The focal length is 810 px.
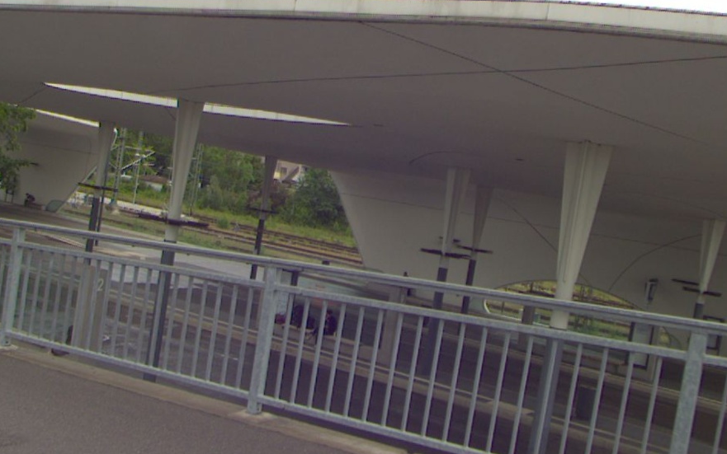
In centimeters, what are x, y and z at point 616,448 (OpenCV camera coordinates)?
(669, 567, 2181)

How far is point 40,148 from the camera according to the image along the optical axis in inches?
2625

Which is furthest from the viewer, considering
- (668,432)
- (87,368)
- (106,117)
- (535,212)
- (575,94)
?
(535,212)

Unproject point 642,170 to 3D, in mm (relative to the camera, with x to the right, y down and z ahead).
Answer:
(5848, -1149, 17484)

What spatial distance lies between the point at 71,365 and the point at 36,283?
14403 millimetres

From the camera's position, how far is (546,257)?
151 ft

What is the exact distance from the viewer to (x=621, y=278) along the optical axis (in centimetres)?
4408

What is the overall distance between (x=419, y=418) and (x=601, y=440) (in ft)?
16.1

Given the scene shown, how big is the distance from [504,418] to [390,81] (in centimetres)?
1340

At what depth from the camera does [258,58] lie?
1327cm

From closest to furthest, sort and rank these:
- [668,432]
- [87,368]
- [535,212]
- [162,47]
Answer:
1. [162,47]
2. [87,368]
3. [668,432]
4. [535,212]

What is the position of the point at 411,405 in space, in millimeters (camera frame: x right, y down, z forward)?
(1329, 4849, 22836)

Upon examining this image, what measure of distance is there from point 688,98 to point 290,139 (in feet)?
65.0

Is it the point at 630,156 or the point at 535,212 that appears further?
the point at 535,212

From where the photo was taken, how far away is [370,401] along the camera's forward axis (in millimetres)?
22650

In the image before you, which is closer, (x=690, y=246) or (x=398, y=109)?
(x=398, y=109)

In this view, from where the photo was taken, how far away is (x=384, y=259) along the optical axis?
51.1 meters

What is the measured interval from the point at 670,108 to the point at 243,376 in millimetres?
15266

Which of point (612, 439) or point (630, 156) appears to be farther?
point (612, 439)

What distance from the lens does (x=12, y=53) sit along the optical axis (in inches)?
673

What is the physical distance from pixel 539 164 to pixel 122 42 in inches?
414

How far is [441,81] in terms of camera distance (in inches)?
476

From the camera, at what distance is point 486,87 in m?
11.9
